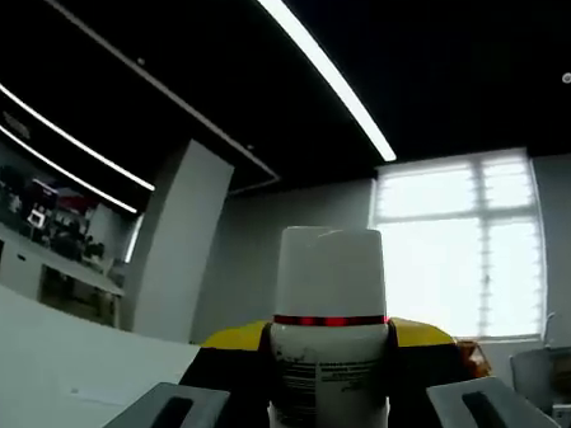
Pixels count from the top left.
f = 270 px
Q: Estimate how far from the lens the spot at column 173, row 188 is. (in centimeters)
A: 277.5cm
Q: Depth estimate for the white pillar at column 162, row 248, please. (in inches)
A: 105.8in
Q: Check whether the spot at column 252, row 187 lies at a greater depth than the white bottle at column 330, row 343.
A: Yes
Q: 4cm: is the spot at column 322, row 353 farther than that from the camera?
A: Yes
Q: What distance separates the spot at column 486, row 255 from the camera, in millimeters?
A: 1711mm
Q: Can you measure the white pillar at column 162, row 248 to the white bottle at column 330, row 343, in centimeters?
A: 295.3cm
